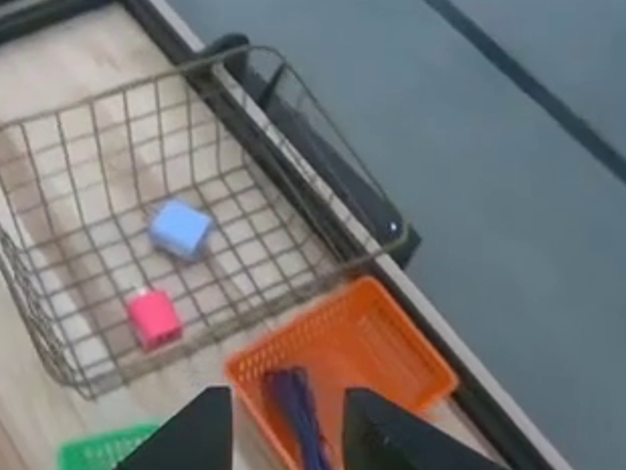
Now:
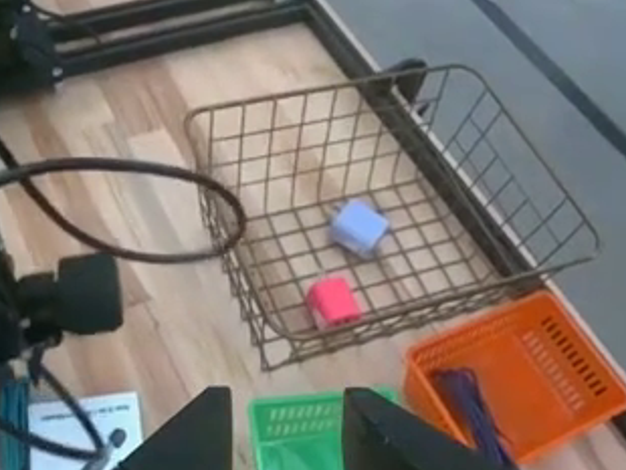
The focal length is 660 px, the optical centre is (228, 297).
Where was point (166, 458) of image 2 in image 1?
on the gripper
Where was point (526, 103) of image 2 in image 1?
[413, 36]
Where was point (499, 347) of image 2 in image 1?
[333, 338]
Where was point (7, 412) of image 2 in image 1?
out of view
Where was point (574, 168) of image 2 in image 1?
[465, 97]
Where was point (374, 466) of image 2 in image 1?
on the gripper
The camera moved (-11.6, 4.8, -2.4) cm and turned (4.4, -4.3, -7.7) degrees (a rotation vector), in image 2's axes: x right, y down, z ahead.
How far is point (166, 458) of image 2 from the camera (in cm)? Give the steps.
Match in image 1: it moves with the camera, so can't triangulate
Depth ≈ 7.7 cm
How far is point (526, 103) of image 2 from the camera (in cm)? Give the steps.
Match in image 1: (413, 36)
Lens distortion: small
With the camera's turn undone = (413, 36) rotated by (-4.4, 4.3, 7.7) degrees = (492, 117)
Disparity in x = 492 - 526 = -34 px
Pixels from centre = 492 - 228 = 264 px
Depth = (focal length * move right - pixels from centre * move ahead) / disparity = (660 * (-11.6) - 264 * (-2.4)) / (-34) = (-7656 - (-633.6)) / (-34) = -7022.4 / (-34) = 206.5 cm
